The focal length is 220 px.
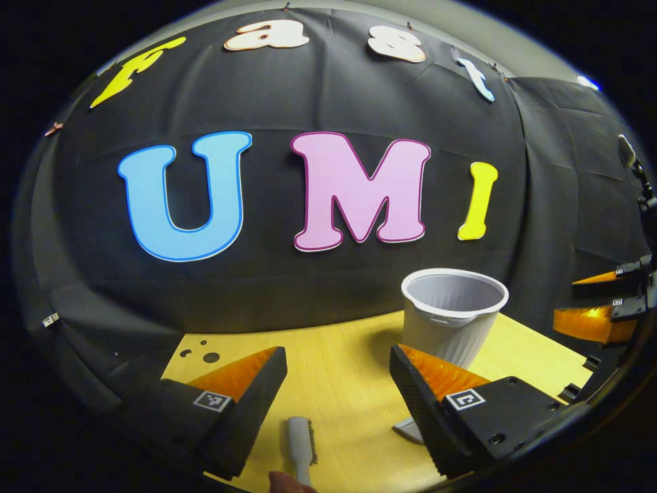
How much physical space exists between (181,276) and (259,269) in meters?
0.204

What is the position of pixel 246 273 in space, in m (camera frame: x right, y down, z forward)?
(-0.187, 0.069, 0.472)

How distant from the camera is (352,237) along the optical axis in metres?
0.502

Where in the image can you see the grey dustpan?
(409, 430)

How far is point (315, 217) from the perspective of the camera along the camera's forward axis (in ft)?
1.497

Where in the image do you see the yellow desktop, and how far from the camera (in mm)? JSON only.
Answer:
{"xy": [351, 383], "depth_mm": 444}

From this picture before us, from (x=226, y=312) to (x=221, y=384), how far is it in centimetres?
50.4

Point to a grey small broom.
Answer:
(300,444)

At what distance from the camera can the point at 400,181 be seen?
0.466 metres

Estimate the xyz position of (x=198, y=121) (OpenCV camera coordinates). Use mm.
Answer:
(-247, -268, 294)

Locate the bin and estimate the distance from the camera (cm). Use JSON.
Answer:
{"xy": [454, 325], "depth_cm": 29.7}

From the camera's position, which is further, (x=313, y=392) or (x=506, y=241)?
(x=506, y=241)

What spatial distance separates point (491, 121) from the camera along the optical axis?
1.424ft

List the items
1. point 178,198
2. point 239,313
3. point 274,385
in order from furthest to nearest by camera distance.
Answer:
point 239,313 > point 178,198 > point 274,385

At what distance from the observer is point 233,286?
479 mm

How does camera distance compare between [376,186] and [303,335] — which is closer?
[376,186]

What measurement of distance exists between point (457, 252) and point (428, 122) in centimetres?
44.2

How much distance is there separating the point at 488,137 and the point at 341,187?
52.6 cm

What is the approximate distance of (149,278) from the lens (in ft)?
1.338

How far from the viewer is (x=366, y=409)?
352 millimetres

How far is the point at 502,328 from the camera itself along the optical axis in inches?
21.71
